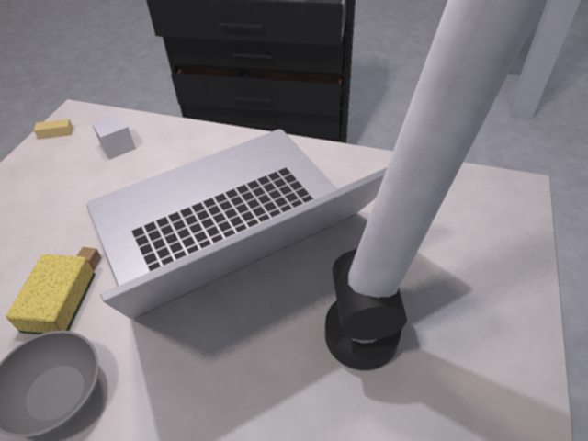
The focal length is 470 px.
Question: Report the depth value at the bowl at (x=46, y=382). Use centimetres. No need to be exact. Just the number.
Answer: 55

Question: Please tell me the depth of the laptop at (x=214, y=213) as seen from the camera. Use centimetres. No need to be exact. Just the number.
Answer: 71

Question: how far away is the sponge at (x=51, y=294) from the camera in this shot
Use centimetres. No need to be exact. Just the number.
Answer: 59

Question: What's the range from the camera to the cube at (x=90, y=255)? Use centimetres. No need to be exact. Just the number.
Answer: 65

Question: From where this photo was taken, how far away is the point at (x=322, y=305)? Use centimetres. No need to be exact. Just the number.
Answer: 61

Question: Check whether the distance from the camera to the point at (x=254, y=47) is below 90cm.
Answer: no

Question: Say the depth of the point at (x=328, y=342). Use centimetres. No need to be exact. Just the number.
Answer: 56

